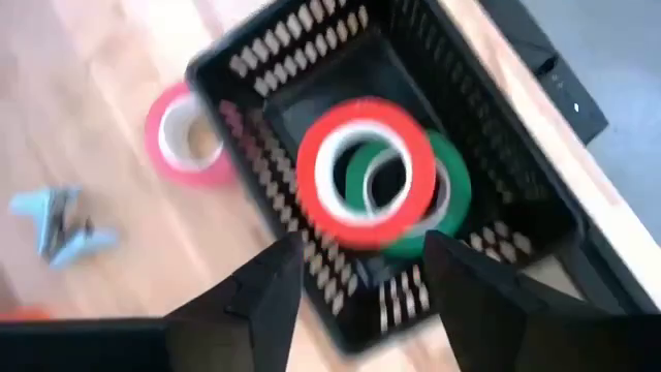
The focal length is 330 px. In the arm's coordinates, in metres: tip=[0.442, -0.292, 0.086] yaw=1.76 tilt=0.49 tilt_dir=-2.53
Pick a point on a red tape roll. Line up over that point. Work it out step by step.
Red tape roll: pixel (364, 119)
Where the gripper would land: (377, 235)
Error right in the image ≈ -0.006 m
Error up in the image ≈ 0.051 m
Image right, in the arm's axes = (cos(yaw), sin(yaw)) = (cos(1.76), sin(1.76)) = (-0.188, 0.982)
Image up, in the arm's axes = (-sin(yaw), cos(yaw)) = (-0.982, -0.188)
Move = error right × image right + error up × image up = -0.006 × (-0.188, 0.982) + 0.051 × (-0.982, -0.188) = (-0.049, -0.015) m
Goal = tip + move = (0.442, -0.292) + (-0.049, -0.015) = (0.393, -0.307) m
Length of the move = √((-0.049)² + (-0.015)²) = 0.051 m
Already lined up (within 0.02 m)? 0.051 ≥ 0.02, so no
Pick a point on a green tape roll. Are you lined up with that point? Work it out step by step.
Green tape roll: pixel (407, 247)
Where the gripper would land: (377, 235)
Error right in the image ≈ 0.012 m
Error up in the image ≈ -0.007 m
Image right, in the arm's axes = (cos(yaw), sin(yaw)) = (cos(1.76), sin(1.76)) = (-0.188, 0.982)
Image up, in the arm's axes = (-sin(yaw), cos(yaw)) = (-0.982, -0.188)
Move = error right × image right + error up × image up = 0.012 × (-0.188, 0.982) + (-0.007) × (-0.982, -0.188) = (0.005, 0.013) m
Goal = tip + move = (0.442, -0.292) + (0.005, 0.013) = (0.447, -0.279) m
Length of the move = √(0.005² + 0.013²) = 0.014 m
Lined up (within 0.02 m)? 0.014 < 0.02, so yes
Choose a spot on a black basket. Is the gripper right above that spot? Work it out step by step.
Black basket: pixel (320, 52)
Where the gripper would land: (377, 235)
Error right in the image ≈ -0.035 m
Error up in the image ≈ 0.100 m
Image right, in the arm's axes = (cos(yaw), sin(yaw)) = (cos(1.76), sin(1.76)) = (-0.188, 0.982)
Image up, in the arm's axes = (-sin(yaw), cos(yaw)) = (-0.982, -0.188)
Move = error right × image right + error up × image up = -0.035 × (-0.188, 0.982) + 0.100 × (-0.982, -0.188) = (-0.092, -0.053) m
Goal = tip + move = (0.442, -0.292) + (-0.092, -0.053) = (0.350, -0.345) m
Length of the move = √((-0.092)² + (-0.053)²) = 0.106 m
Lined up (within 0.02 m)? 0.106 ≥ 0.02, so no
